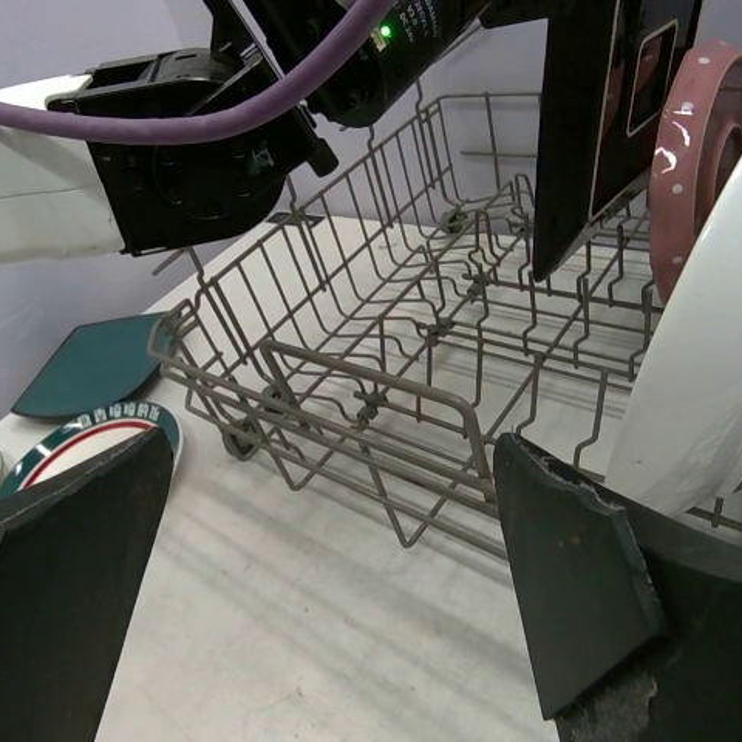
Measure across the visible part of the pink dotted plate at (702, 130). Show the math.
Physical size ~ 15.0 cm
Edge pixels: (651, 260), (738, 50)
Apparent size = sqrt((738 - 651)**2 + (260 - 50)**2) = 227 px
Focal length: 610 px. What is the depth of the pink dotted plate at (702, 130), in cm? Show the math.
Depth = focal length * physical size / apparent size = 610 * 15.0 / 227 = 40.3 cm
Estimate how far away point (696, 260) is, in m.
0.161
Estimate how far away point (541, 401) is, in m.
0.511
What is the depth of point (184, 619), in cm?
45.6
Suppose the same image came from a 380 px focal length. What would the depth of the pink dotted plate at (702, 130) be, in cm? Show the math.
Depth = focal length * physical size / apparent size = 380 * 15.0 / 227 = 25.1 cm
